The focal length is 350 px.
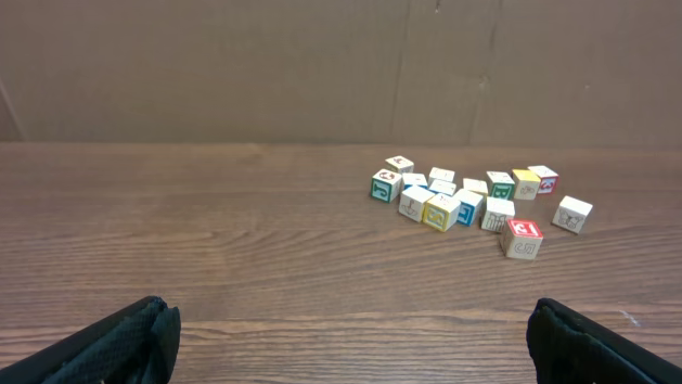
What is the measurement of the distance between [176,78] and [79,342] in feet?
1.850

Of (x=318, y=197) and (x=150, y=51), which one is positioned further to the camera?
(x=150, y=51)

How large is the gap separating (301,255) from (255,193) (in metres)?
0.138

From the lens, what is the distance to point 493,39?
1.823 ft

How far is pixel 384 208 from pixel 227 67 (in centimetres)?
33.3

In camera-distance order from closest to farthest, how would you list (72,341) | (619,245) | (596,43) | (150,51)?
1. (72,341)
2. (619,245)
3. (150,51)
4. (596,43)

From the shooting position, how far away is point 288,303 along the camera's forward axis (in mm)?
308

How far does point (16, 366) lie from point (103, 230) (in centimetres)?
37.7

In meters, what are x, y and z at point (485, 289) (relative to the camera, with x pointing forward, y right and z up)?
(0.334, 0.138, -0.093)

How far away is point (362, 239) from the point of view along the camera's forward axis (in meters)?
0.391

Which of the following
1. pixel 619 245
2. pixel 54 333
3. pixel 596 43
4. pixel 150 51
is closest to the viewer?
pixel 54 333

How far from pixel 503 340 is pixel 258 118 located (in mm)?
477

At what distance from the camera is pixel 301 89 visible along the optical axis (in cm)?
57.2

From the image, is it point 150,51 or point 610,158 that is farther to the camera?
point 610,158

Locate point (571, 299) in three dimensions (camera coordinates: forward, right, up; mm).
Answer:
(328, 217, -102)

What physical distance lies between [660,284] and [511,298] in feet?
0.545

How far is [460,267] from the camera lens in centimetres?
35.8

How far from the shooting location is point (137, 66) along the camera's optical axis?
538 millimetres

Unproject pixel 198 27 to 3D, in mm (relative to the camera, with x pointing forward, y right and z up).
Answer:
(517, -209, 242)

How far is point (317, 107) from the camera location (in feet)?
1.934

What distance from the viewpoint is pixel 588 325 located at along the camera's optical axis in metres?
0.074

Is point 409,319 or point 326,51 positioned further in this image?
point 326,51

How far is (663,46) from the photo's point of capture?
590 mm
